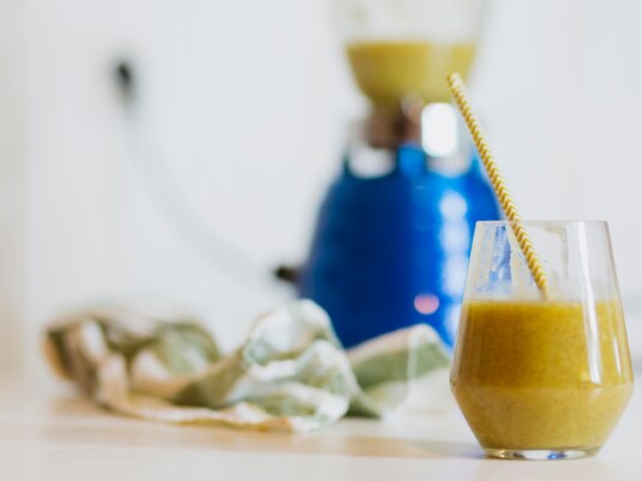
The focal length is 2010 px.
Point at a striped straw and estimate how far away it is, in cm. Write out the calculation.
Location: (498, 184)
Opposite edges: (453, 73), (546, 296)
Apparent span = sqrt((546 - 453)^2 + (296 - 73)^2) = 242 px
True span: about 11.3 cm
Depth = focal length * true span / apparent span = 2010 * 11.3 / 242 = 93.9 cm
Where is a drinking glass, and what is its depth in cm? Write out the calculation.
Location: (543, 343)
Opposite edges: (540, 458), (545, 223)
Apparent span = sqrt((545 - 540)^2 + (458 - 223)^2) = 235 px
True span: about 10.8 cm
Depth = focal length * true span / apparent span = 2010 * 10.8 / 235 = 92.4 cm
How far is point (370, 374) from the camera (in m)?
1.137
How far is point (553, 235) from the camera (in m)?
0.929
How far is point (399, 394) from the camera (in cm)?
112.6
